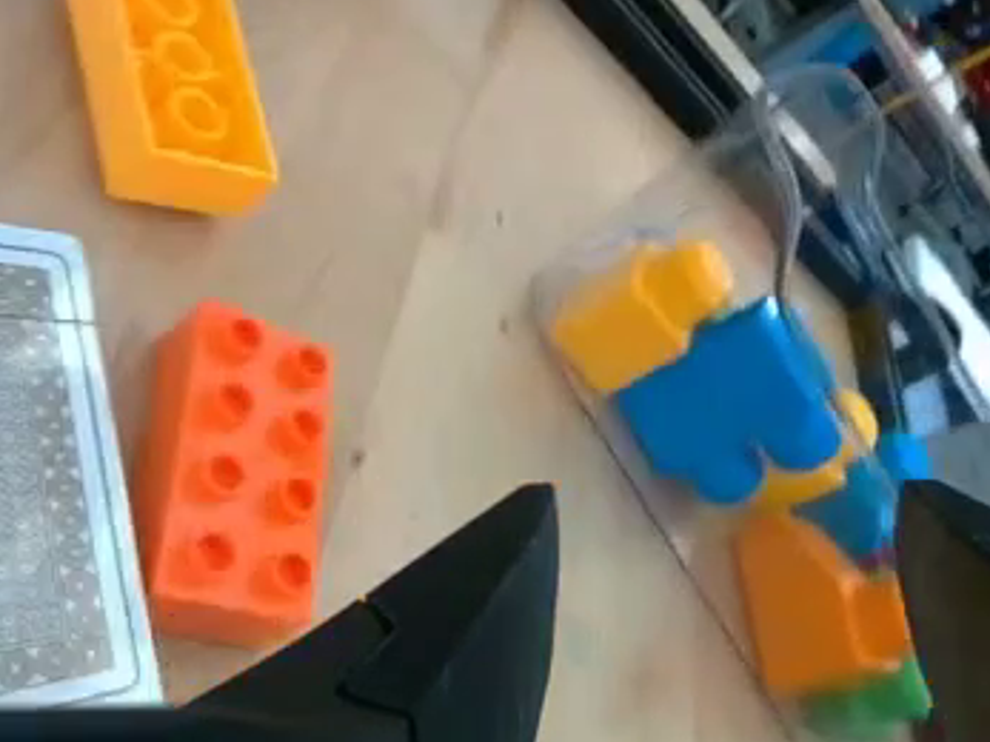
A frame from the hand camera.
1. In a depth visualization where nearer surfaces are drawn brighter, which would appear darker, the green block at 854,714 or the orange brick at 226,495?
A. the orange brick B. the green block
B
2. Which would a lidar pulse from the camera bounce back from sooner: the green block at 854,714 or the orange brick at 226,495?
A. the orange brick B. the green block
A
3. If the camera pans steadily, which direction, left or right, makes the green block at 854,714 drop out of view soonest?
A. right B. left
B
4. Is the orange brick at 226,495's pixel column index in the image higher than the green block at 854,714's?
A. yes B. no
B
